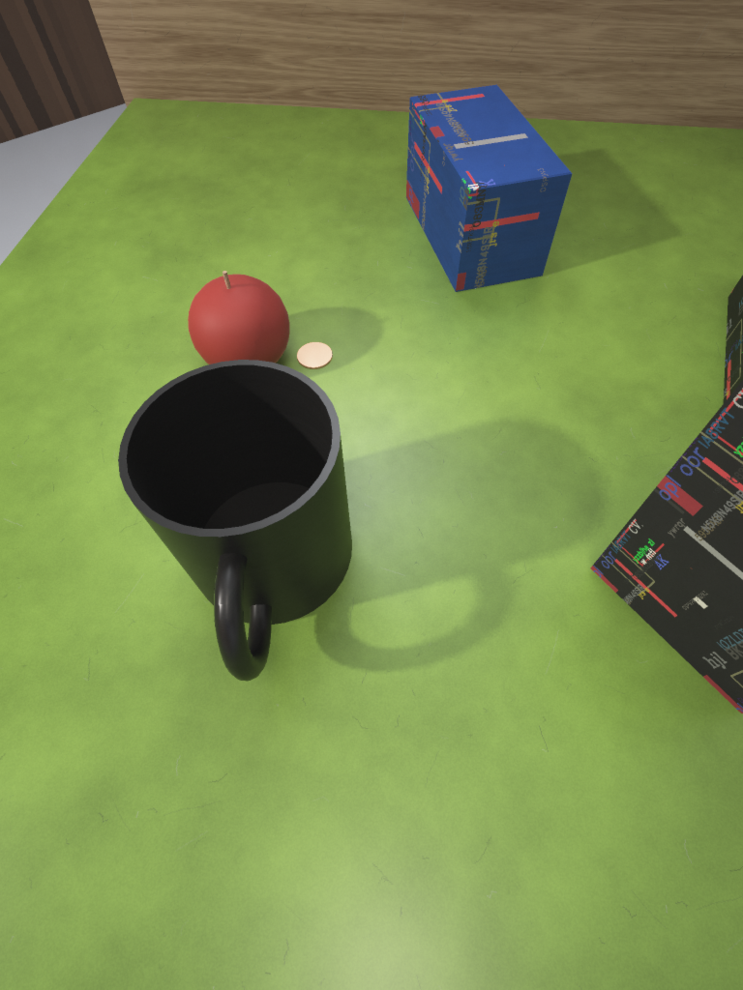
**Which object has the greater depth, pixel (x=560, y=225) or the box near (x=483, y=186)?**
In this photo, of pixel (x=560, y=225) and the box near (x=483, y=186), the more distant one is pixel (x=560, y=225).

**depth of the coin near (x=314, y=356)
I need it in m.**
The camera sees the coin near (x=314, y=356) at a depth of 0.353 metres.

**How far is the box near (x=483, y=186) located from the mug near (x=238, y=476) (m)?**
From the box near (x=483, y=186) to the mug near (x=238, y=476) it is 0.228 metres.

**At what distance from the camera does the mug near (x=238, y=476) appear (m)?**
Seen from the camera, the mug near (x=238, y=476) lies at a depth of 0.285 metres.

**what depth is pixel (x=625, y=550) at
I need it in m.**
Pixel (x=625, y=550) appears at a camera distance of 0.243 metres.

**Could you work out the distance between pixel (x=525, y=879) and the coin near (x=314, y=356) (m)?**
Going straight from pixel (x=525, y=879) to the coin near (x=314, y=356) covers 0.296 metres.

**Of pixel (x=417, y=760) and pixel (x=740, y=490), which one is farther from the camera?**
Of pixel (x=740, y=490) and pixel (x=417, y=760), the more remote from the camera is pixel (x=417, y=760).

